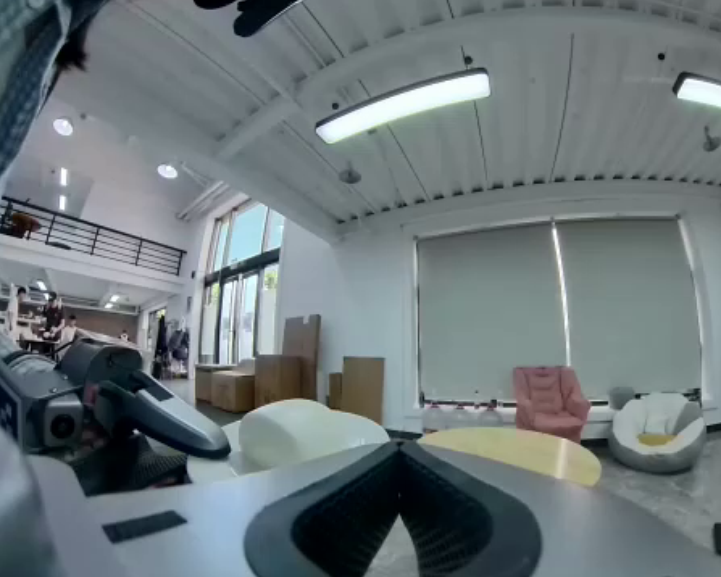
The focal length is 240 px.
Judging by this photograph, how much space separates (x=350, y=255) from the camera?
11.626ft

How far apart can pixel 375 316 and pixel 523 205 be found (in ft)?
7.324

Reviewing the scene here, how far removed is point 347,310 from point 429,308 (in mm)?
1112

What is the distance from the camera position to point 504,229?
2.646 meters

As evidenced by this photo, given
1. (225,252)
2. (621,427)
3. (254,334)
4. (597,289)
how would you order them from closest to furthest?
(621,427) → (597,289) → (254,334) → (225,252)

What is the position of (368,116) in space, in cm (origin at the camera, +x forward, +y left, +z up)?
(151.3, -2.1, 114.7)

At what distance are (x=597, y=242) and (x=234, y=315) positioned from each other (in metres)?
6.562

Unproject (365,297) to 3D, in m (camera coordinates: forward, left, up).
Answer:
(3.234, -0.061, -0.114)

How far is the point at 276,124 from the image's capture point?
1.944 m

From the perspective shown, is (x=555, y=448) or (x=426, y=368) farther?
(x=426, y=368)

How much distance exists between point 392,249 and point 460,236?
885 mm

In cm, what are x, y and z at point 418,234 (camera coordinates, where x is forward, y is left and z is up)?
(313.2, -73.9, 71.7)

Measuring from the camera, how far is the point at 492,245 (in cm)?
267.2

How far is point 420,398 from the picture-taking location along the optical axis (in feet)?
8.584

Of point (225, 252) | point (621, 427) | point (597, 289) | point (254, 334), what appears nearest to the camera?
point (621, 427)

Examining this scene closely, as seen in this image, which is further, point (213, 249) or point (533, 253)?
point (213, 249)

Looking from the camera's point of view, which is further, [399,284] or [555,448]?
[399,284]

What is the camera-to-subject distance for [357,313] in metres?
3.238

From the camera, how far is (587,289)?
1.954 m

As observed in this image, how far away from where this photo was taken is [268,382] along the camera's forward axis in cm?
273.4

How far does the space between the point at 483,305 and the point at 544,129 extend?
187.4cm

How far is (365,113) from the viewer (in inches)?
58.42

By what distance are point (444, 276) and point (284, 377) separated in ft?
7.544
